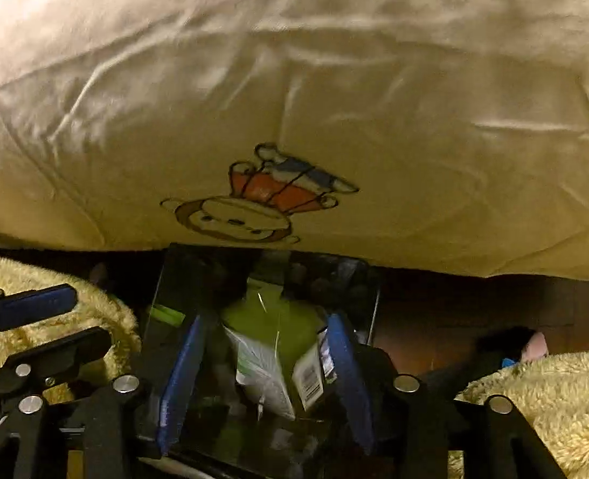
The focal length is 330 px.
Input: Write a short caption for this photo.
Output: A robot gripper reaches over a black bin with some litter in it, beside tan fabric with a cartoon print.
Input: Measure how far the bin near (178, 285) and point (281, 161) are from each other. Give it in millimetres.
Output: 192
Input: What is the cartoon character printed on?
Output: The cartoon character is printed on the shiny tan fabric.
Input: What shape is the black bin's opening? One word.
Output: Rectangular
